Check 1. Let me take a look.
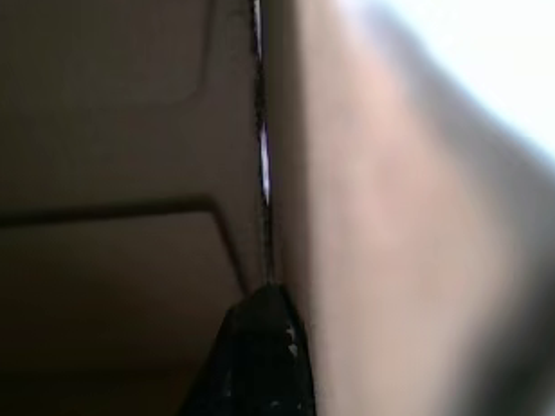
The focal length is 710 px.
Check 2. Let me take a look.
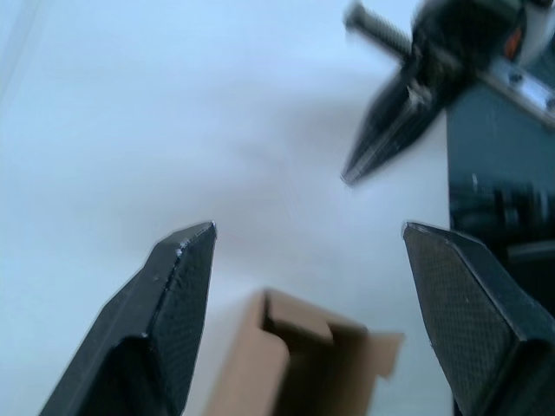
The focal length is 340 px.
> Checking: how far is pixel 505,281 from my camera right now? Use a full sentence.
The picture puts pixel 505,281 at a depth of 2.5 inches.
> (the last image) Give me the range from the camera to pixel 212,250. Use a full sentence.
Relative to the camera, pixel 212,250 sits at a depth of 3.7 inches.
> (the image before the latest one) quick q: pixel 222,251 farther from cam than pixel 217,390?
yes
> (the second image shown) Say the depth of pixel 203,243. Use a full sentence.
From where the picture was taken, pixel 203,243 is about 3.4 inches away.
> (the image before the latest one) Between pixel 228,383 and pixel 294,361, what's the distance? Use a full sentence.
The vector from pixel 228,383 to pixel 294,361 has a length of 0.3 inches.
